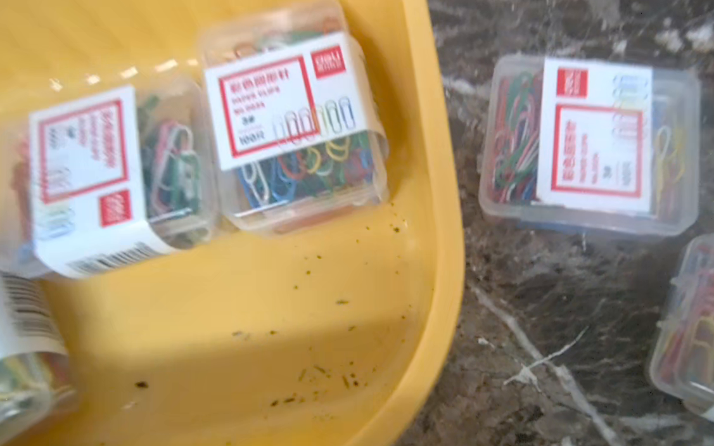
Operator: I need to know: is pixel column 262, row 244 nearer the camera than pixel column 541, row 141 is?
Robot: nope
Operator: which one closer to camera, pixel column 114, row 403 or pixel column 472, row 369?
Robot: pixel column 472, row 369
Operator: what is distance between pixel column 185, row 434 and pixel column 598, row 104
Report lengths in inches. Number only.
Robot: 6.8
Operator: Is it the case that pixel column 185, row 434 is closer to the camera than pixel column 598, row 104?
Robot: nope
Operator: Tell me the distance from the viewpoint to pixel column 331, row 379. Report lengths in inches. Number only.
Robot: 5.8
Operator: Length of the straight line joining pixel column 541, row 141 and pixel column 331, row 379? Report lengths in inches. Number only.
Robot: 4.0
